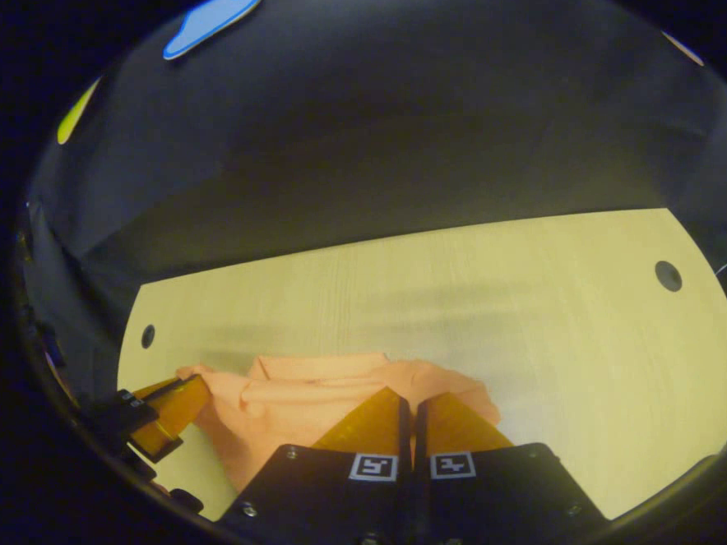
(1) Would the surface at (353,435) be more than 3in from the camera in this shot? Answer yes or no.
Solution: Yes.
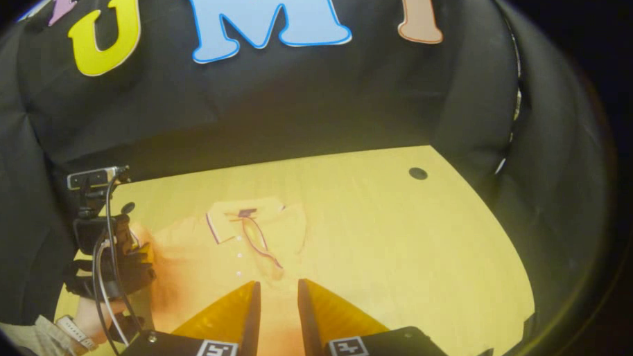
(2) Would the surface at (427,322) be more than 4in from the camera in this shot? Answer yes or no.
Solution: Yes.
